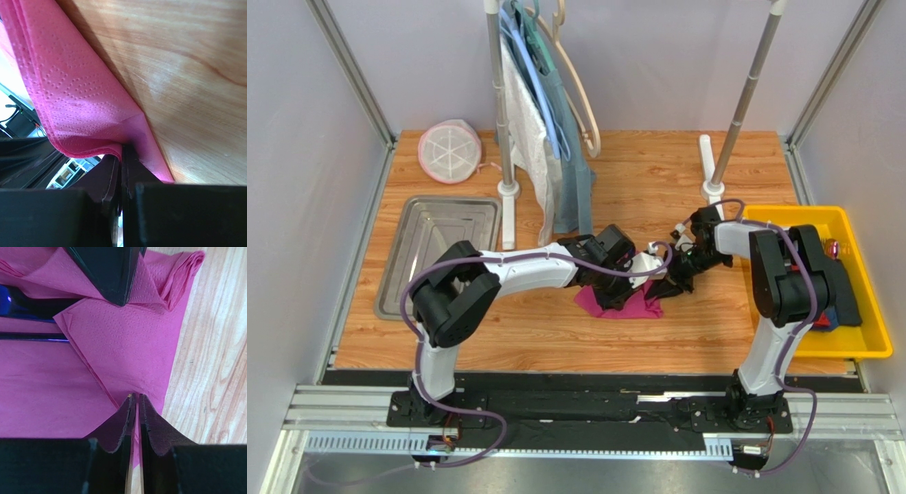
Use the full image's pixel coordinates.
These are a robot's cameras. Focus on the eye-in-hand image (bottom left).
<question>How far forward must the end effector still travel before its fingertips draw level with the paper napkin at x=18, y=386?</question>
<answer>0.7 cm along the approach axis.</answer>
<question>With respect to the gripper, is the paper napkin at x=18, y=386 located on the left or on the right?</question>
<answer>Going by the photo, left.</answer>
